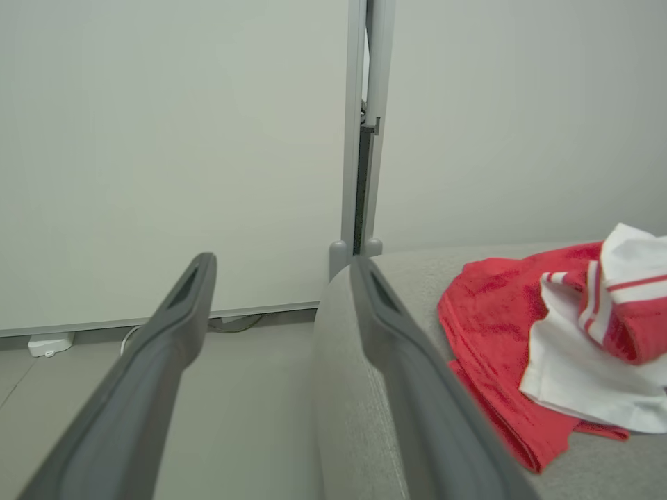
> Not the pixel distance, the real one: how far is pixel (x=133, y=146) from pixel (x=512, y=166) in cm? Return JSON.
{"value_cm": 76.2}
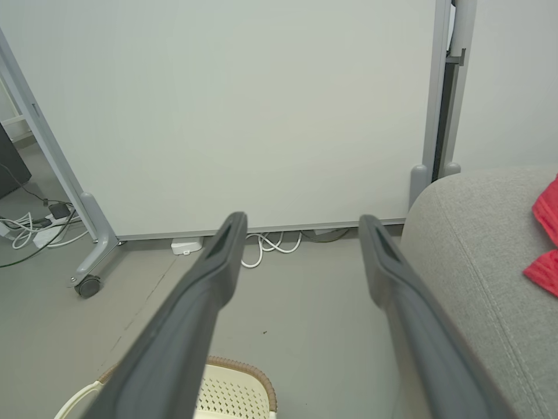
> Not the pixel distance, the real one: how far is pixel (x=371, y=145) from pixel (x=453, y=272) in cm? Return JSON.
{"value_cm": 44.8}
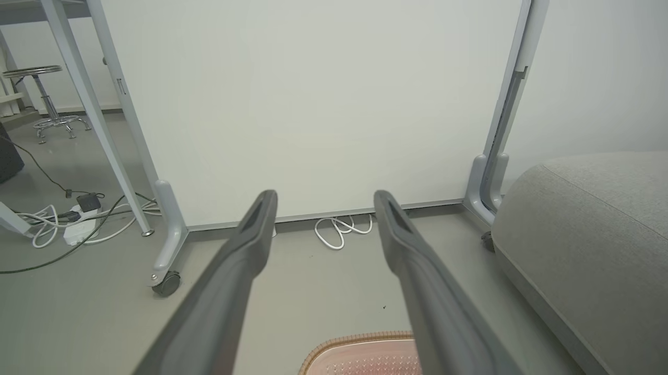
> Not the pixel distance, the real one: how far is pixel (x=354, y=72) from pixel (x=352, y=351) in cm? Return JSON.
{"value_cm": 58.5}
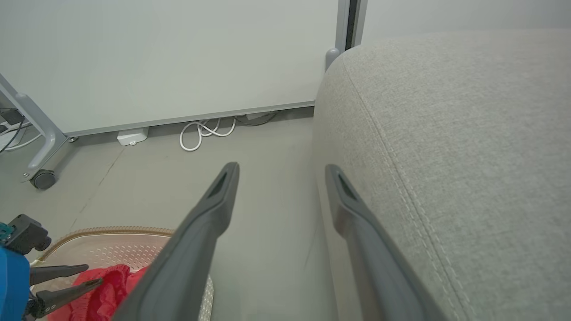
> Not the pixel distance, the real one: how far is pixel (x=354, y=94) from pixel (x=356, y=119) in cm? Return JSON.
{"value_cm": 4.4}
